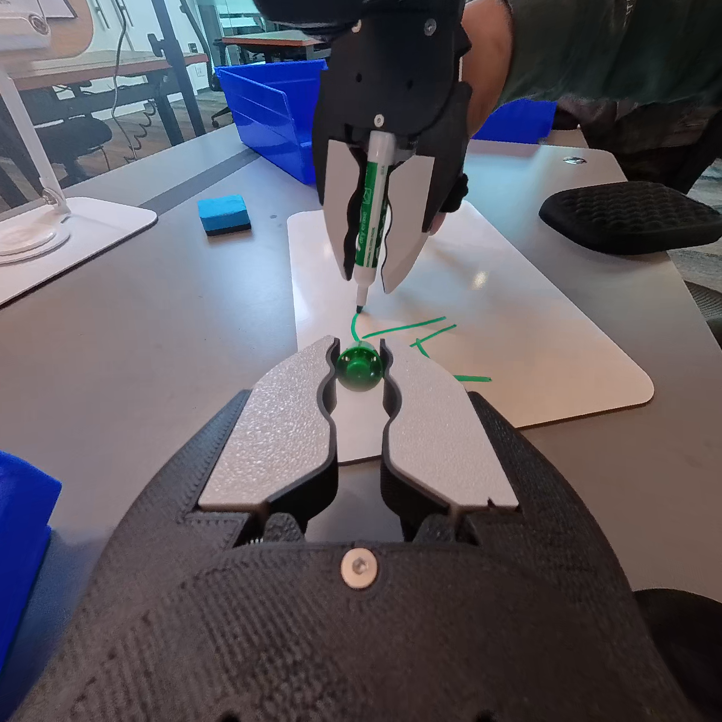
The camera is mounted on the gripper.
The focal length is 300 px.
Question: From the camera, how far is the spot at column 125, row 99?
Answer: 1466mm

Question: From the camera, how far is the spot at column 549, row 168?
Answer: 472mm

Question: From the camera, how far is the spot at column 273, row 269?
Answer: 297mm

